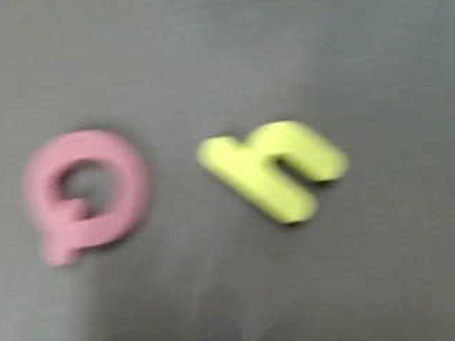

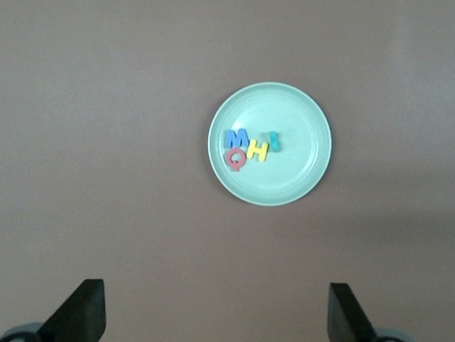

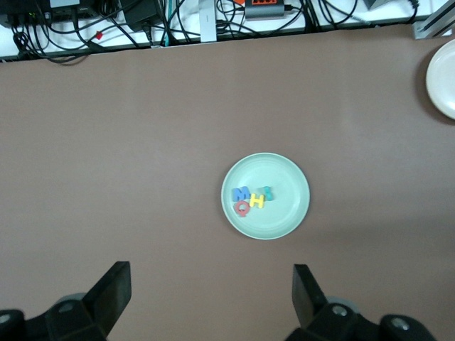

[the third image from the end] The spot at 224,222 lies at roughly 158 millimetres from the camera.
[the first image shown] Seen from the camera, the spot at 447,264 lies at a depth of 156 millimetres.
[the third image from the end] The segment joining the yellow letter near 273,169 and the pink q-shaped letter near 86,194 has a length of 55 millimetres.
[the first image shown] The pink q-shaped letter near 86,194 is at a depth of 158 millimetres.
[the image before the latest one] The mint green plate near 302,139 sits 629 millimetres from the camera.
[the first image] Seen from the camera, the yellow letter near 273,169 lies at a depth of 157 millimetres.
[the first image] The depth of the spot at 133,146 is 160 millimetres.
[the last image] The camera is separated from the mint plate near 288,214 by 645 millimetres.
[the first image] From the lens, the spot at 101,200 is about 158 millimetres away.
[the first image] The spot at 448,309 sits 155 millimetres from the camera.
